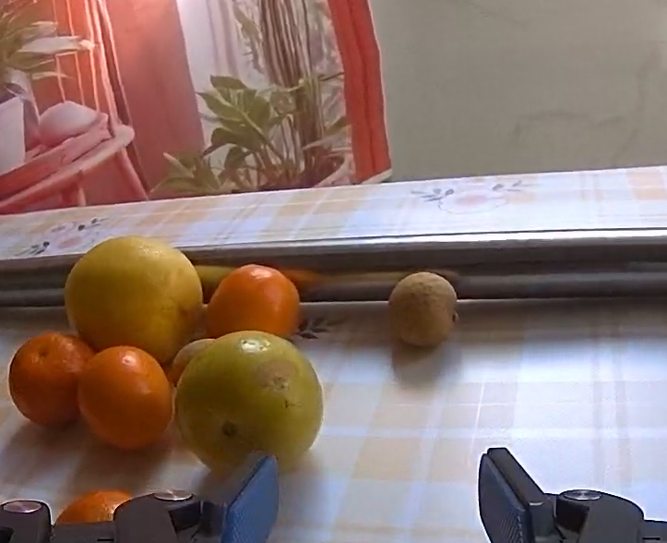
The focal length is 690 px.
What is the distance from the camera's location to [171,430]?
9.69 inches

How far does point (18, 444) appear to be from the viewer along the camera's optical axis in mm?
254

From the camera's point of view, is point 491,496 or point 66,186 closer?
point 491,496

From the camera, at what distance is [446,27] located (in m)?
1.251

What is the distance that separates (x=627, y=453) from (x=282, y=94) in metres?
0.953

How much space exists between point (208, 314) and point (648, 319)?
173 millimetres

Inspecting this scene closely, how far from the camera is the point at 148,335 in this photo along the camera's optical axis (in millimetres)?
262

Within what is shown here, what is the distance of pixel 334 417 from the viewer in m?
0.236

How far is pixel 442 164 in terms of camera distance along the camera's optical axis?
137.6 centimetres

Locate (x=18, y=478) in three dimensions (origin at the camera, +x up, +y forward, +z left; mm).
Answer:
(-77, 235, 121)

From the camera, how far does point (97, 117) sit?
0.860 metres

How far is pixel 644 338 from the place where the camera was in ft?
0.773

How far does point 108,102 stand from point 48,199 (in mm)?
153

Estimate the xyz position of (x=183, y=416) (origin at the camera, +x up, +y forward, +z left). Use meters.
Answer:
(-0.044, 0.207, 0.047)

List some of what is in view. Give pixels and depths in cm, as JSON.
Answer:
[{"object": "brown fruit", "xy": [422, 308], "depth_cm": 25.2}, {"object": "green-yellow fruit", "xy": [247, 401], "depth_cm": 19.6}]

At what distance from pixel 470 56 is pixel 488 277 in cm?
110.3

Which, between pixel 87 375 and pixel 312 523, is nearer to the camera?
pixel 312 523

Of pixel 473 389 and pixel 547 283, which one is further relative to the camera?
pixel 547 283
